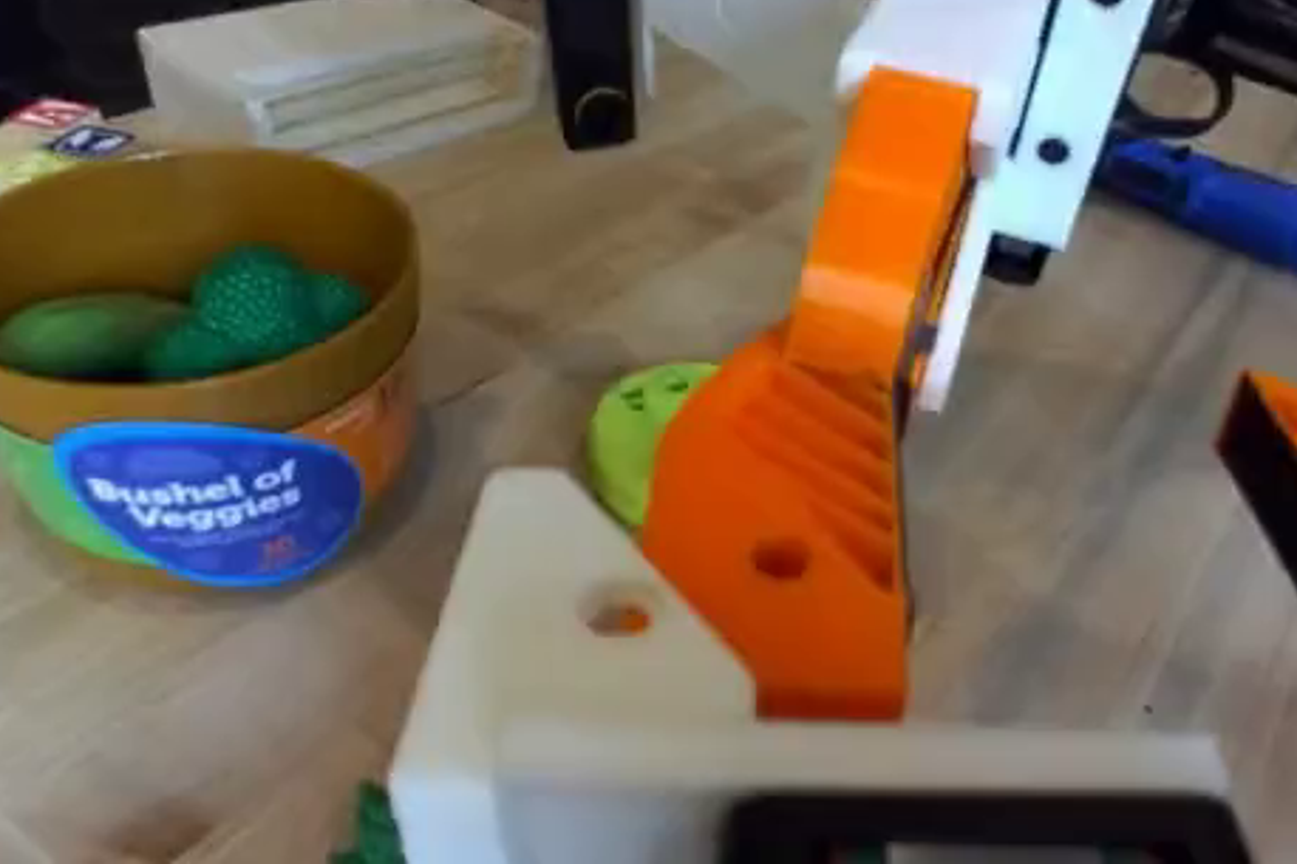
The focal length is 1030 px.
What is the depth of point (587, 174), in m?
0.61
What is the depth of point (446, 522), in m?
0.38
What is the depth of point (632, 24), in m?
0.33
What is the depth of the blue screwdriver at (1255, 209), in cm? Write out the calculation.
Real span ≈ 4.6 cm
Opposite edges: (1242, 251), (1267, 176)
Span in pixels = √((1267 − 1242)² + (251 − 176)²) = 79 px
Depth = focal length × real span ÷ span in pixels = 1030 × 4.6 ÷ 79 = 60.0 cm
